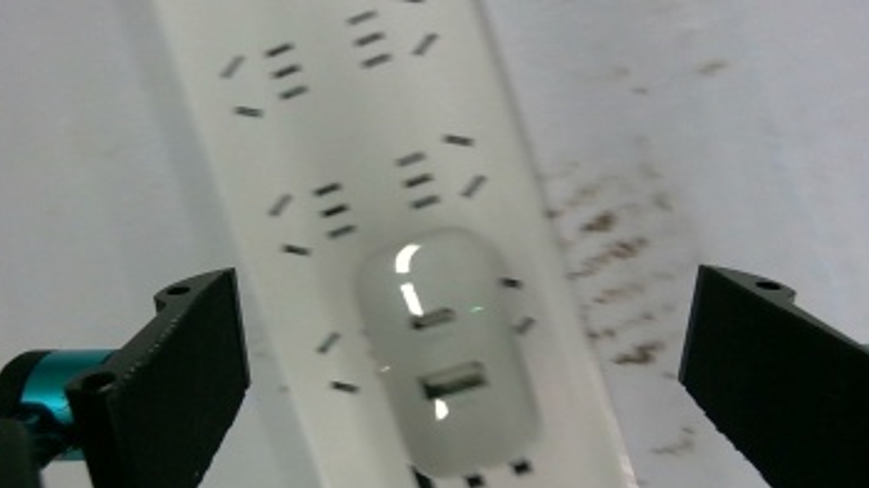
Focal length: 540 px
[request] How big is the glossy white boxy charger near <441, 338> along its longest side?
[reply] 68 millimeters
